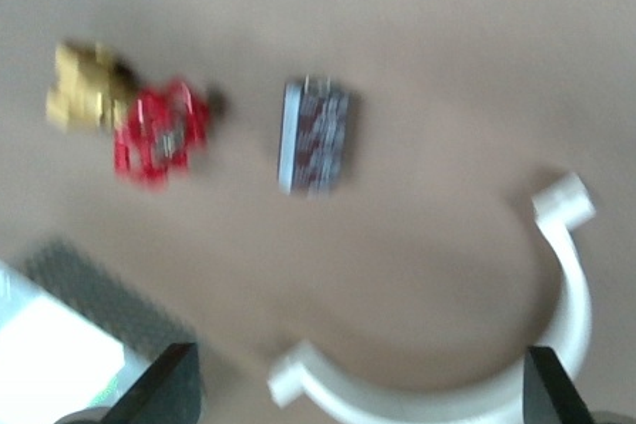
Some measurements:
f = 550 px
the small dark ribbed capacitor width estimate: 3.3 cm
the small dark ribbed capacitor longest visible dimension: 5.5 cm
